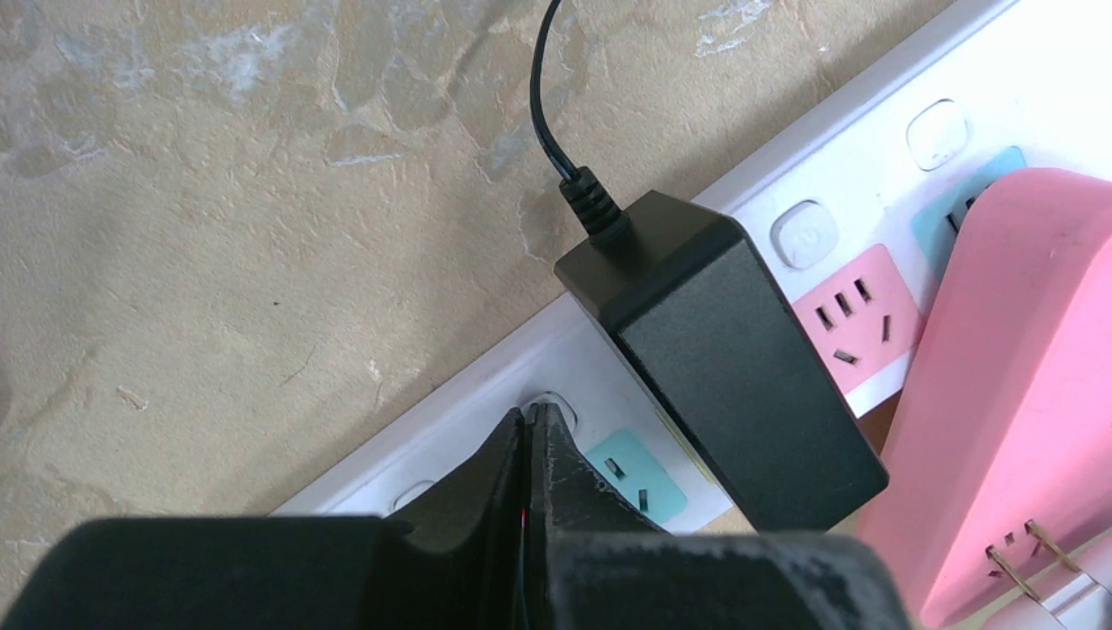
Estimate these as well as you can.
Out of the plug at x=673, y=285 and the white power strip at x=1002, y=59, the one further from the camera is the white power strip.
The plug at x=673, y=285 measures 3 centimetres across.
